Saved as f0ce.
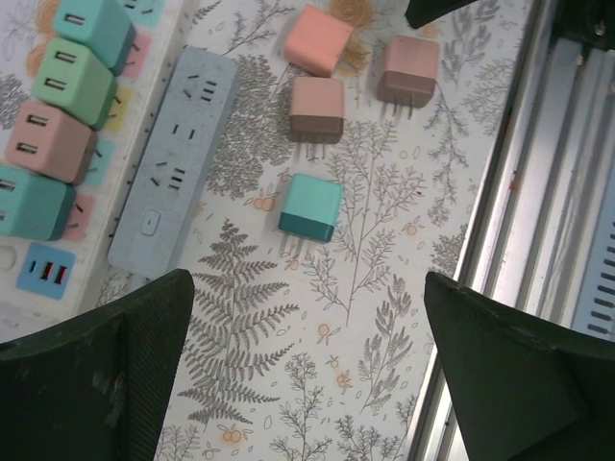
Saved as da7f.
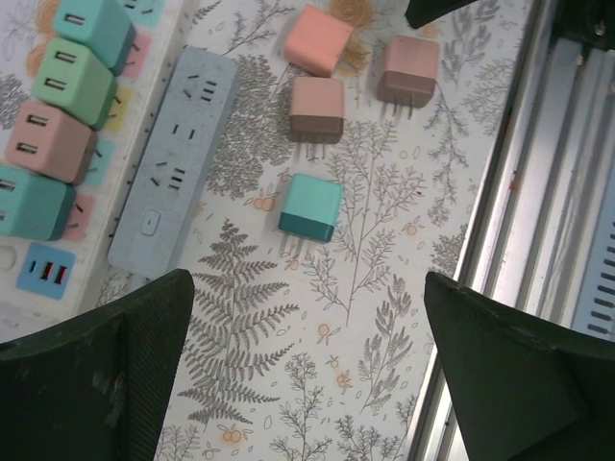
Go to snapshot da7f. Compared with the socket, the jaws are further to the right in the image.
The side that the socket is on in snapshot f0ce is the left.
